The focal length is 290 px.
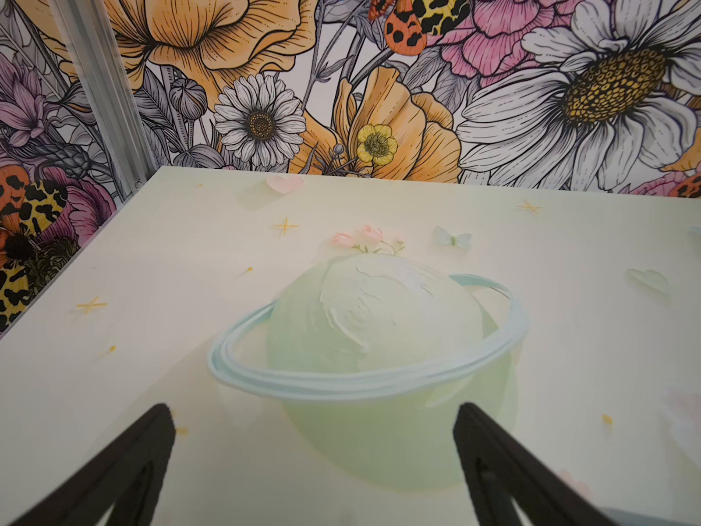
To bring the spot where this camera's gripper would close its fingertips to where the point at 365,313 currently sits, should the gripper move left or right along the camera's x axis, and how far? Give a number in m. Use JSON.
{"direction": "right", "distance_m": 0.022}

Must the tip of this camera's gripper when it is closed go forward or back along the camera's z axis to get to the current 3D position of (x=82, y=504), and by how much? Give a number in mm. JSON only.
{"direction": "back", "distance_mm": 40}

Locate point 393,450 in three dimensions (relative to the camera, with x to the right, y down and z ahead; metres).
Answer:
(0.026, 0.112, 0.195)

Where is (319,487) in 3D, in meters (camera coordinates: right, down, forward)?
(-0.020, 0.123, 0.175)

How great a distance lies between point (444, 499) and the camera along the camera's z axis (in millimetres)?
182

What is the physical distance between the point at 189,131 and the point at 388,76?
0.295m

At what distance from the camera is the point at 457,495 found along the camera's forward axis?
18.5 cm

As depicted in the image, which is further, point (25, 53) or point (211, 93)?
point (211, 93)

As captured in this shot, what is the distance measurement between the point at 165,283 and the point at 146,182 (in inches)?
8.25

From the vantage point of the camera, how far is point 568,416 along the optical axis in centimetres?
22.6

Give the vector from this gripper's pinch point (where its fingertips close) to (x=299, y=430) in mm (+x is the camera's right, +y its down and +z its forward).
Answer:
(-24, 55, 99)

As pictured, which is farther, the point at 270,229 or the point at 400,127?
the point at 400,127

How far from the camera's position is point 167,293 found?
25.6 centimetres

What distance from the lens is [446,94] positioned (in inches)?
15.82

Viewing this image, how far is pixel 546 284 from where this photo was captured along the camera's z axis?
32.1cm

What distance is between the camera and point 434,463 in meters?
0.194

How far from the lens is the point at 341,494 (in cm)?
17.4

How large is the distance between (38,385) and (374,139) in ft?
1.433

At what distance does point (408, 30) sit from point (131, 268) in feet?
1.310

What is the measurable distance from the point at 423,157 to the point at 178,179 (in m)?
0.362

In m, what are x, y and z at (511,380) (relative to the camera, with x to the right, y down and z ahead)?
(0.120, 0.083, 0.241)

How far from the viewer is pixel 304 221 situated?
1.175 feet

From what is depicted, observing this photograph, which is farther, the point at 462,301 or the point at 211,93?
the point at 211,93

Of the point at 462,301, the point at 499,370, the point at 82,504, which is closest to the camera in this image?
the point at 82,504

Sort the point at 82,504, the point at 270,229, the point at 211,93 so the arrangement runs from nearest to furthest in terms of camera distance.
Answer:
1. the point at 82,504
2. the point at 270,229
3. the point at 211,93

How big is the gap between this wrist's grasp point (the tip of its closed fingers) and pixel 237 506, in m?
0.118

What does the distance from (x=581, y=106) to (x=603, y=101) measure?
2.4 cm
